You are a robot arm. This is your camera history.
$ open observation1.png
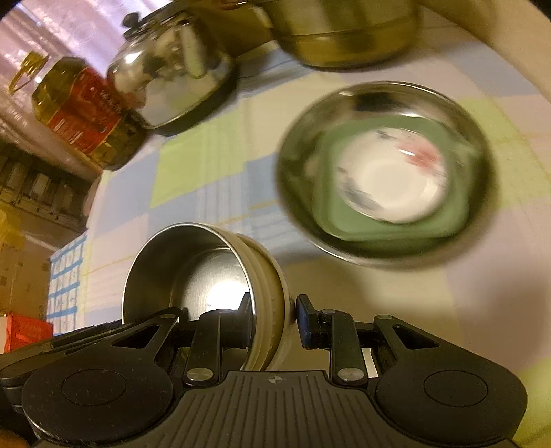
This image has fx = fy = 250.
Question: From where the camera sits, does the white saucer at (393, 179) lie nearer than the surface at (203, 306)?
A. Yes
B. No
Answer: B. No

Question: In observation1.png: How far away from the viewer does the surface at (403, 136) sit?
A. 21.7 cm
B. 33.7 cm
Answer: A. 21.7 cm

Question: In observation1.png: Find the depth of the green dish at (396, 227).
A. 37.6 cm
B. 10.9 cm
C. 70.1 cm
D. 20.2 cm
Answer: D. 20.2 cm

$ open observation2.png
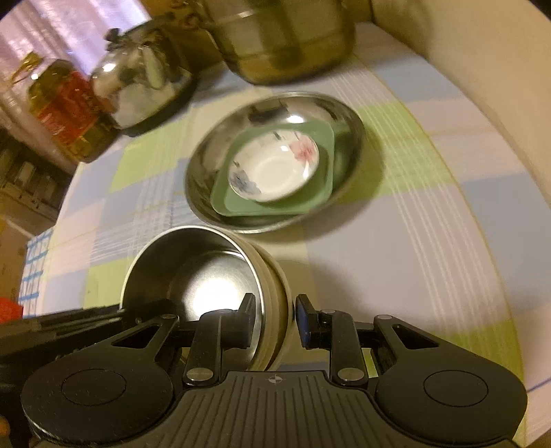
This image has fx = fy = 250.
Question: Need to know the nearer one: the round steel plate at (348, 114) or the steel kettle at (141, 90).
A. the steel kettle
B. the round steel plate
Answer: B. the round steel plate

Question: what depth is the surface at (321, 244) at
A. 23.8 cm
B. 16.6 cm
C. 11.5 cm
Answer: A. 23.8 cm

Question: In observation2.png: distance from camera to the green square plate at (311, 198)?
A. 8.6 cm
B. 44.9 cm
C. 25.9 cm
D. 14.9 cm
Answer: C. 25.9 cm

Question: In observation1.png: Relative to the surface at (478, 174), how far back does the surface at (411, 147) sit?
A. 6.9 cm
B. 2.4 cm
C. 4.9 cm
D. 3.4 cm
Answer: C. 4.9 cm

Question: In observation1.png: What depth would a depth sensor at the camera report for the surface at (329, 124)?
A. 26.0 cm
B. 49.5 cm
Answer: A. 26.0 cm

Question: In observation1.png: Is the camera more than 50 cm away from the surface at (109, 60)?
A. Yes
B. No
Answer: A. Yes

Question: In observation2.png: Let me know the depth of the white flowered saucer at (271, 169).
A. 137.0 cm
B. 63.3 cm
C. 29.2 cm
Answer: C. 29.2 cm

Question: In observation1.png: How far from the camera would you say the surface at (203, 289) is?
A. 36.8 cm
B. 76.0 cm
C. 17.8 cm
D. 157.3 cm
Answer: C. 17.8 cm

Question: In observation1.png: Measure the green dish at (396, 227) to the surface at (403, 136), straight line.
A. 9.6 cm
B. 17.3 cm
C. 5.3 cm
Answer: A. 9.6 cm

